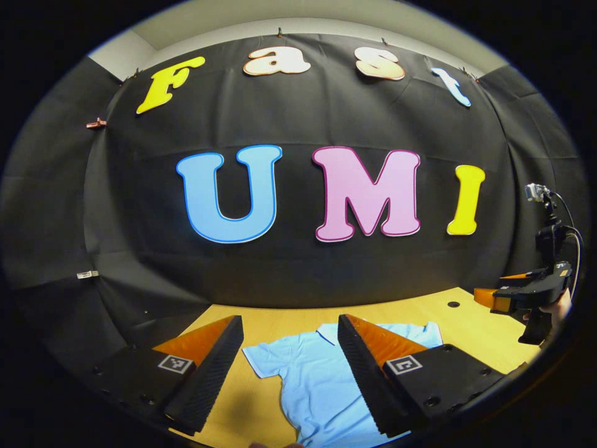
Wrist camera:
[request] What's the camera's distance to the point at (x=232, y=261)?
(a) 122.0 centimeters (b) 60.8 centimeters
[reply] (b)
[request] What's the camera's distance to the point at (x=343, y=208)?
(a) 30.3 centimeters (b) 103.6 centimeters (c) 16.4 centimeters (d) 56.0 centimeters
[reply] (d)
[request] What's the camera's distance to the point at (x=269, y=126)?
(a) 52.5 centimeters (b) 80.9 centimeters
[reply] (a)
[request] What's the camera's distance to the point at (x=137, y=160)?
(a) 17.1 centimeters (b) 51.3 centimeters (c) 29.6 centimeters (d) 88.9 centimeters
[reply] (b)
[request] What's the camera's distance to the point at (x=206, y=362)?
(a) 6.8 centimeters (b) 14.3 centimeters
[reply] (a)
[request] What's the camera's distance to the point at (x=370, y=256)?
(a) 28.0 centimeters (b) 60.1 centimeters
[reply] (b)
